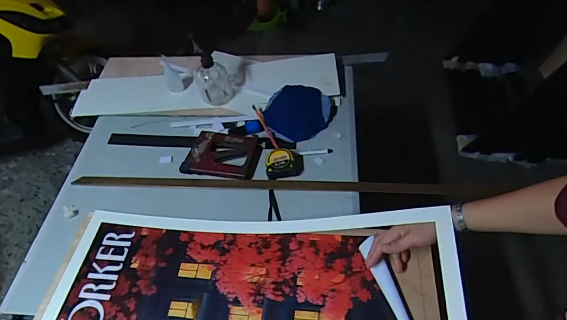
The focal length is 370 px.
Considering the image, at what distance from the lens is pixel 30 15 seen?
1.46 meters

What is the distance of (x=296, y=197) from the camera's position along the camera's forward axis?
32.92 inches

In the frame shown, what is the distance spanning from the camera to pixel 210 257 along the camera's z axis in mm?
753

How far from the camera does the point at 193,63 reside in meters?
1.13

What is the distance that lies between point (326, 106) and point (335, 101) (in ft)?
0.09

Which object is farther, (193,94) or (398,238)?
(193,94)

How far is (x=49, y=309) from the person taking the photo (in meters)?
0.70

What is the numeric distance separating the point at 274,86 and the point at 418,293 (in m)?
0.62

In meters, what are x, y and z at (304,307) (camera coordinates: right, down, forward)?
(0.038, 0.267, 0.679)

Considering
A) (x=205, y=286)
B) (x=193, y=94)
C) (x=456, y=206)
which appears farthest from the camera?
(x=193, y=94)

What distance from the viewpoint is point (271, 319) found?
26.45 inches

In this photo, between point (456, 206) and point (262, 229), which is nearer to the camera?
point (456, 206)

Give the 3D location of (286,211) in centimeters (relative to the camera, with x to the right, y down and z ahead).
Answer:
(0.8, 11.1, 81.8)

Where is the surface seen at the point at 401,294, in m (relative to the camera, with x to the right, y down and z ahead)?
(0.207, 0.236, 0.659)

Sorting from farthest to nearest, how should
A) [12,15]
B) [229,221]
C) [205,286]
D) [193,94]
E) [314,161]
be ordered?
[12,15]
[193,94]
[314,161]
[229,221]
[205,286]

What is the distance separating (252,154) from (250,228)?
0.20 m

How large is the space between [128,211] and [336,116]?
0.55 metres

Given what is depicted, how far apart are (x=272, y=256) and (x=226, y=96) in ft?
1.51

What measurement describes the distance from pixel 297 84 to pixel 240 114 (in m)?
0.17

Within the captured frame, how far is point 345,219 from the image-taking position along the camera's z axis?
27.31 inches

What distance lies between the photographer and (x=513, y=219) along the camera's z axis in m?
0.56

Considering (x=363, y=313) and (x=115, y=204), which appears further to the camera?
(x=115, y=204)

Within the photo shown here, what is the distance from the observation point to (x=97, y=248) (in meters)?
0.78
